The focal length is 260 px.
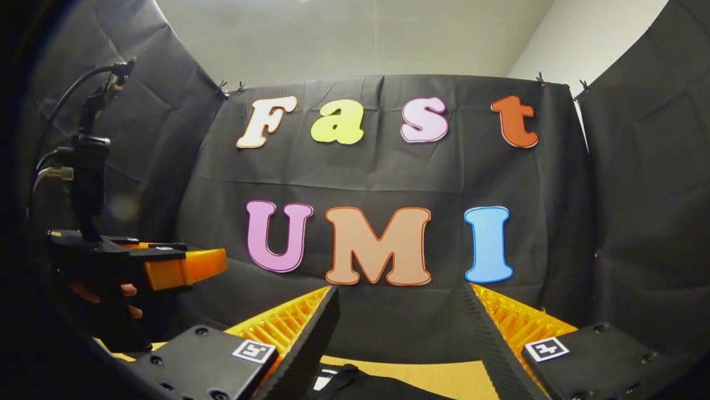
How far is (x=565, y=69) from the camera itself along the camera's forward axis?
1.134 meters

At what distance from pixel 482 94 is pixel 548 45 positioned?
1375 mm

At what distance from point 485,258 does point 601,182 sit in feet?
2.001

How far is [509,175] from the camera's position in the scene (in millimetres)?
830

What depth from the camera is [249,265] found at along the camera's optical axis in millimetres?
964

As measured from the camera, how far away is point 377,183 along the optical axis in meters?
0.949

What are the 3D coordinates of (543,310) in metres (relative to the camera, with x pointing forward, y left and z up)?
(0.645, -0.629, -0.449)

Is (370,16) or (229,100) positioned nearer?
(229,100)

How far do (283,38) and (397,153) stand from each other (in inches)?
93.34

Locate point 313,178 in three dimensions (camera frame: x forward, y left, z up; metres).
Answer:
(1.026, 0.167, 0.098)

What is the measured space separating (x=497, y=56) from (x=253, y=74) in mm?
2954

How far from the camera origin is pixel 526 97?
899 millimetres

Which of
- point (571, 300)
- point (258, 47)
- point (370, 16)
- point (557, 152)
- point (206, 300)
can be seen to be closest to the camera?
point (571, 300)

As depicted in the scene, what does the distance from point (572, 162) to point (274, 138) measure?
4.281 feet

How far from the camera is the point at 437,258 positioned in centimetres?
80.8

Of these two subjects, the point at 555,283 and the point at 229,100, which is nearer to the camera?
the point at 555,283

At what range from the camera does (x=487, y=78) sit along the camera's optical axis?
0.983 meters

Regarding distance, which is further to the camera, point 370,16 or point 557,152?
point 370,16

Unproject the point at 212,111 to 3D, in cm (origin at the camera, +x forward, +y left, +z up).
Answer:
(138.4, 93.2, 60.8)

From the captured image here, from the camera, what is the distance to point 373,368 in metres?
0.708

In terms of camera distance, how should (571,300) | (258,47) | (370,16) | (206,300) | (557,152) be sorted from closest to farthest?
(571,300) < (557,152) < (206,300) < (370,16) < (258,47)

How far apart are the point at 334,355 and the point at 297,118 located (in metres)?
1.158

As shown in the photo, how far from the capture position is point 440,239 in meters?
0.826
